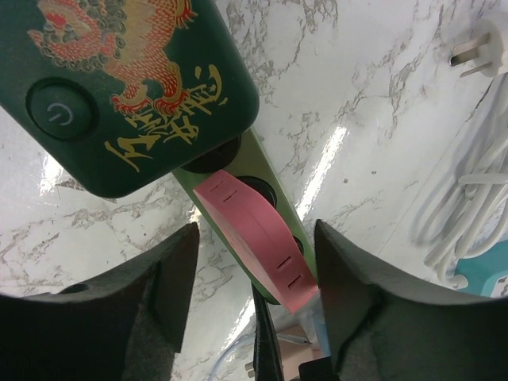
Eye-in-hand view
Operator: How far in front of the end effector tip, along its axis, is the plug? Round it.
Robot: about 4 inches
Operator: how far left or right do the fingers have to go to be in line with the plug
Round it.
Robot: 5 inches right
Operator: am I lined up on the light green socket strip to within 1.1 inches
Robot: yep
